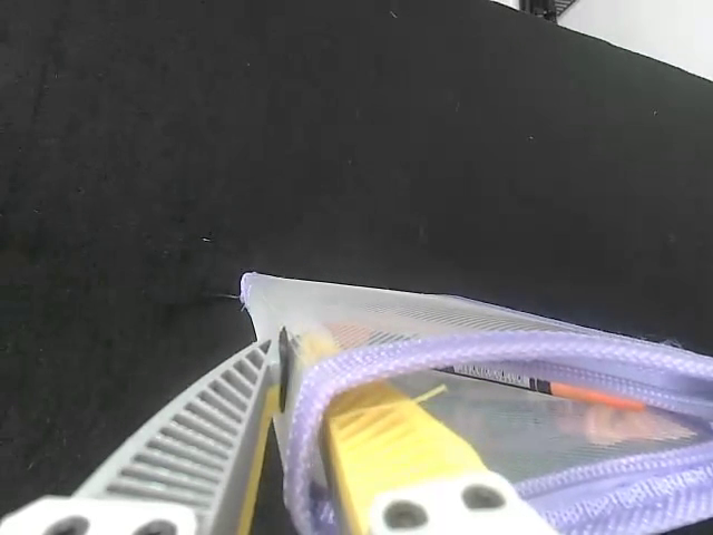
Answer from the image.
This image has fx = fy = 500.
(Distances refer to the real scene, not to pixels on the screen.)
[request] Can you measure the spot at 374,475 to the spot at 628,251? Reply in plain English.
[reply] 12.6 inches
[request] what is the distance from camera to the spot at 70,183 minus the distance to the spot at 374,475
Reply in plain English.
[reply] Roughly 7.7 inches farther from the camera.
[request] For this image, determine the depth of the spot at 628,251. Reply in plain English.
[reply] That's 13.6 inches.
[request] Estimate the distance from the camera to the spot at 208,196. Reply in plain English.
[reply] 11.8 inches or so.
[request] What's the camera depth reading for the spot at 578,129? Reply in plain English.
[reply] Somewhere near 14.2 inches.
